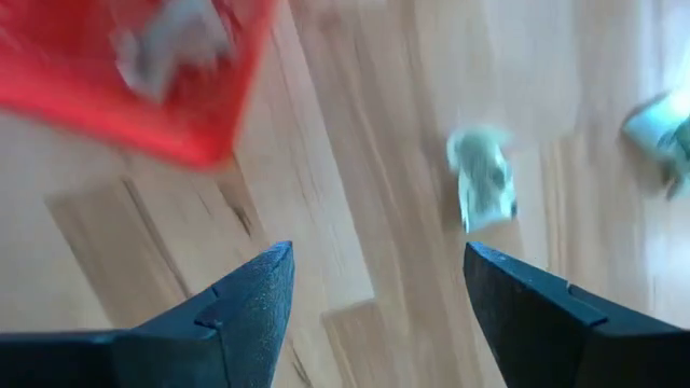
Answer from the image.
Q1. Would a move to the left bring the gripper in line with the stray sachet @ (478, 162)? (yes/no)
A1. No.

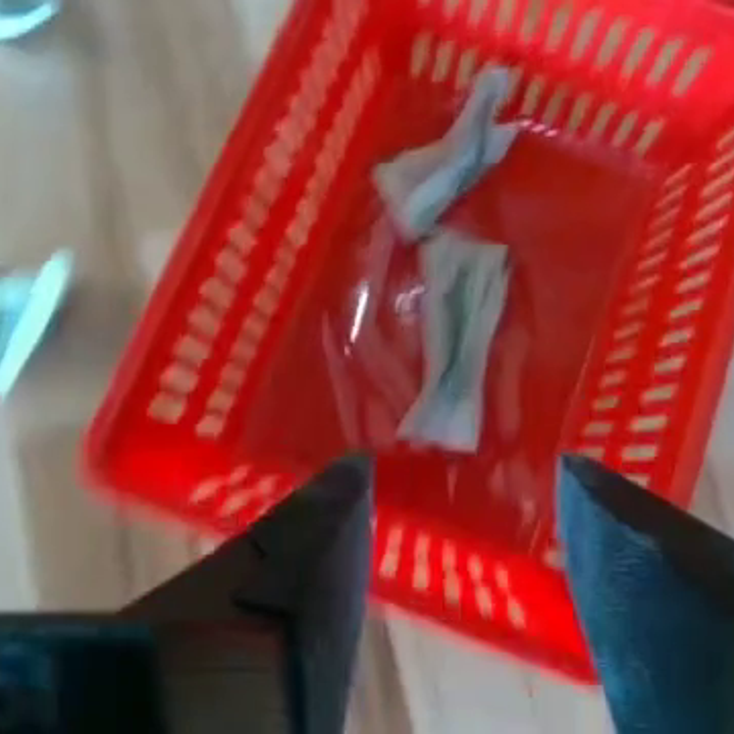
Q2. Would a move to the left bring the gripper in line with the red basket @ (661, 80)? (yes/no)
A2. No.

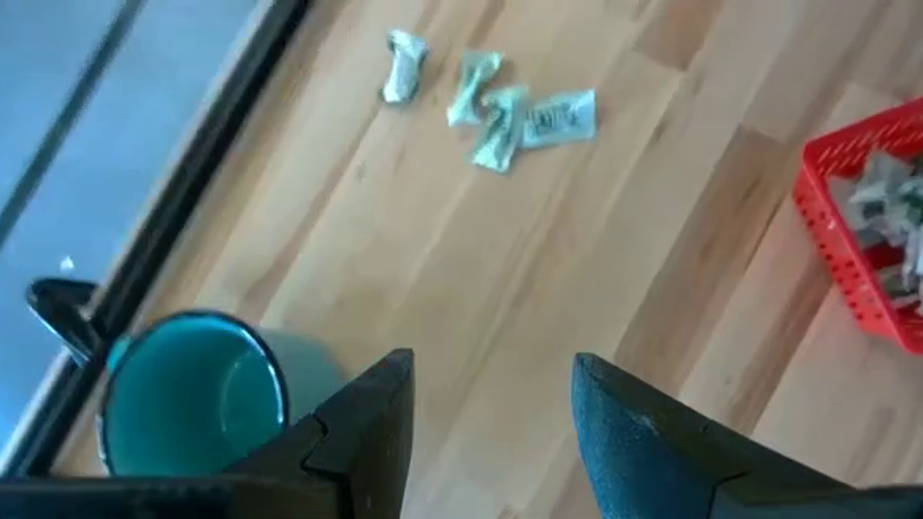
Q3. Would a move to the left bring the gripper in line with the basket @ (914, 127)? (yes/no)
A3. No.

